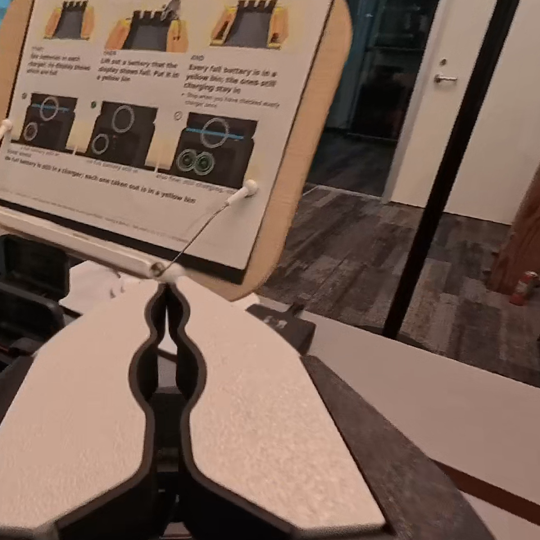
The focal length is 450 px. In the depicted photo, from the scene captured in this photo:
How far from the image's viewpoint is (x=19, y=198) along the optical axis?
0.392 meters

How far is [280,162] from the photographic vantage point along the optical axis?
0.335m

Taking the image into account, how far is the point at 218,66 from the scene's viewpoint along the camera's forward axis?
35.4 cm

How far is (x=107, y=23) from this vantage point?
0.388 meters

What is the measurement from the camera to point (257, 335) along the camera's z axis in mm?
103

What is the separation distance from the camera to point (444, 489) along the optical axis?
2.89 inches

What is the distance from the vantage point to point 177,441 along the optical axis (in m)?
0.239

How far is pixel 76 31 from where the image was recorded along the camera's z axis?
396 millimetres

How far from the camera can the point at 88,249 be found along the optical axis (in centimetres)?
34.5
